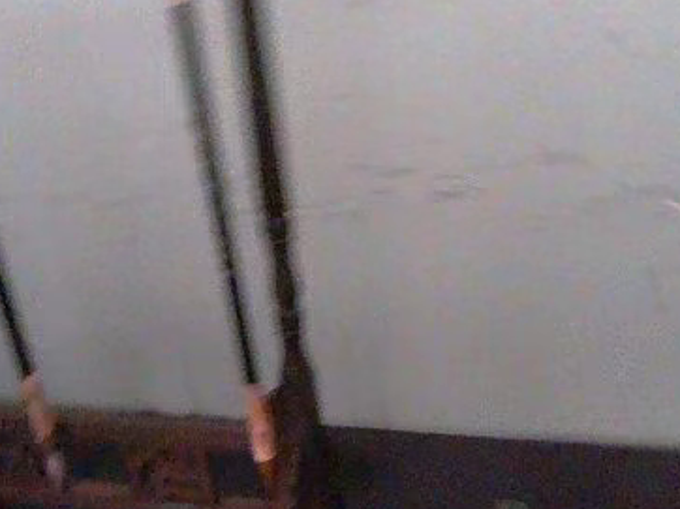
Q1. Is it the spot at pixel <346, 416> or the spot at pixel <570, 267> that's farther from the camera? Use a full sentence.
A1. Between the spot at pixel <346, 416> and the spot at pixel <570, 267>, the one lying at greater depth is the spot at pixel <346, 416>.

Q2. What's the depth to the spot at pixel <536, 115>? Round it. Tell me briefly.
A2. The spot at pixel <536, 115> sits 0.41 meters from the camera.

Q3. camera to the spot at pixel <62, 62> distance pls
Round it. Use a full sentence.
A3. As far as I can tell, the spot at pixel <62, 62> is 0.48 meters from the camera.

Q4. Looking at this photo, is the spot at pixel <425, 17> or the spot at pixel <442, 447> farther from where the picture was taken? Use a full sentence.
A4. Ranking the spot at pixel <425, 17> and the spot at pixel <442, 447> by depth, the farther comes out as the spot at pixel <442, 447>.

